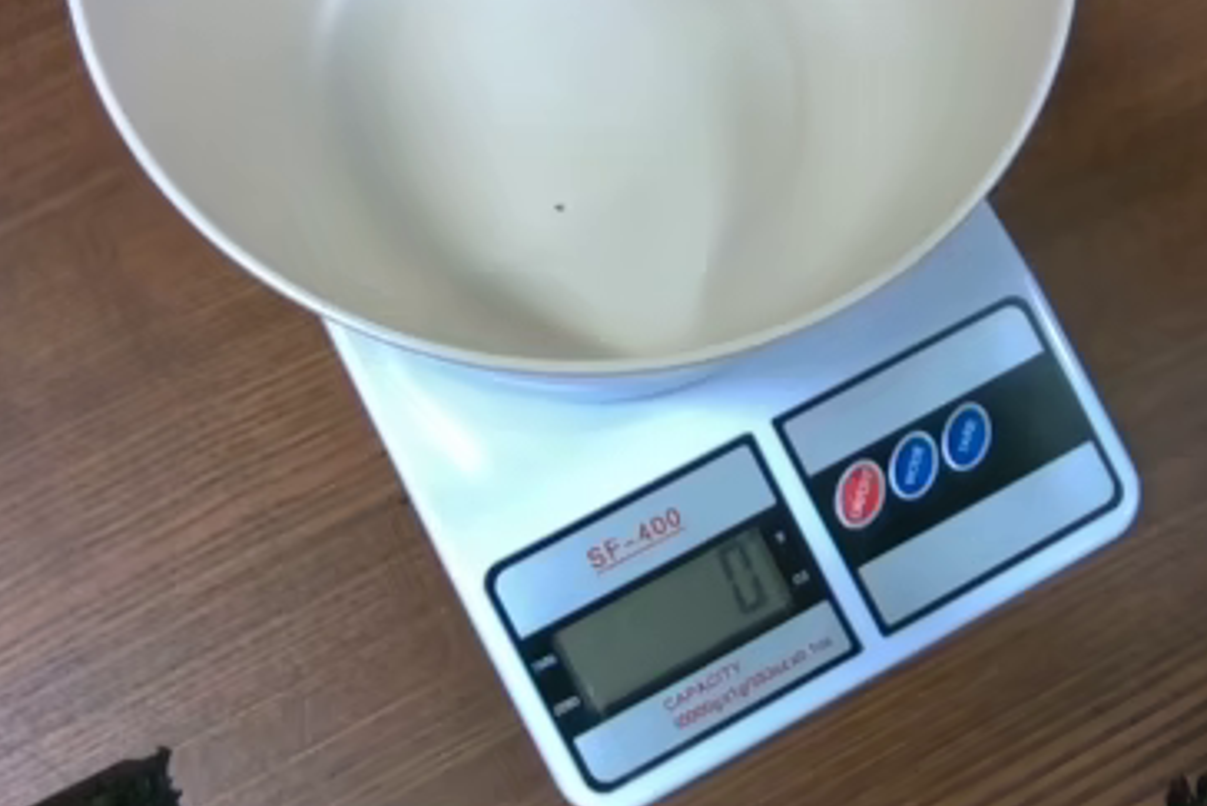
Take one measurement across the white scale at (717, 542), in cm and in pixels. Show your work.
True size ≈ 15.1 cm
Edges: (456, 584), (1035, 282)
Size in pixels = √((1035 − 456)² + (584 − 282)²) = 653 px
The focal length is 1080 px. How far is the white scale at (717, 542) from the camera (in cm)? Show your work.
Depth = focal length × true size ÷ size in pixels = 1080 × 15.1 ÷ 653 = 25.0 cm
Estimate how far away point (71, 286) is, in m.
0.263
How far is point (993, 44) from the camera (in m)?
0.197
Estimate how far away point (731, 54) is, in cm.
24.2
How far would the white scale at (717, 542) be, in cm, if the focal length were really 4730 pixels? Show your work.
Depth = focal length × true size ÷ size in pixels = 4730 × 15.1 ÷ 653 = 109.4 cm
